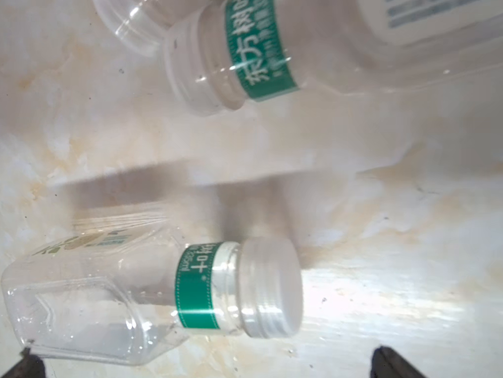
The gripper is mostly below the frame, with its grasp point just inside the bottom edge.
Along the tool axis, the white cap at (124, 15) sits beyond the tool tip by 9.1 centimeters.
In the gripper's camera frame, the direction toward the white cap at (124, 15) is up.
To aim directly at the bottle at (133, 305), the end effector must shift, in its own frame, down.
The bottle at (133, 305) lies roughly 7.0 centimeters from the fingertips.
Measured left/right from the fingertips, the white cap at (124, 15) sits 3.3 centimeters left.
